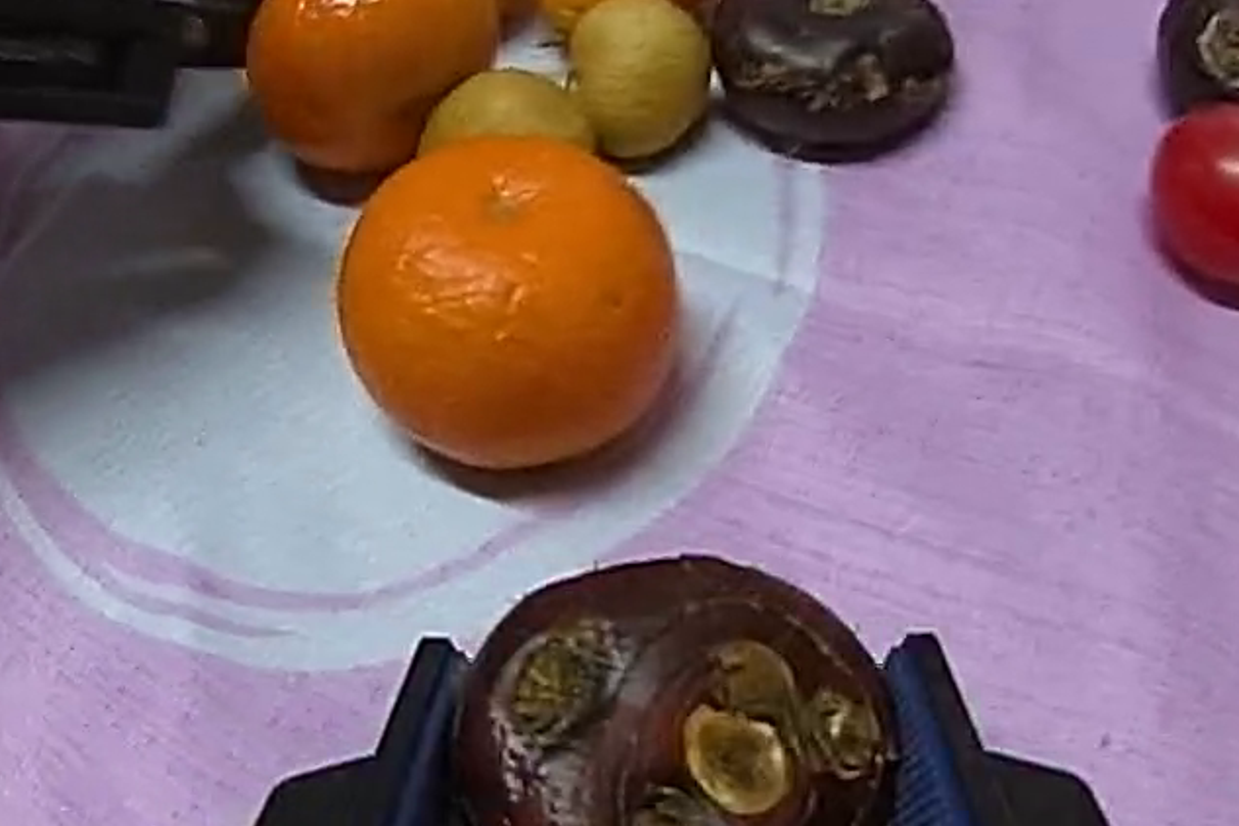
Query: 20 mm of clearance, enough for the tangerine at [502, 294]? True or false?
Result: false
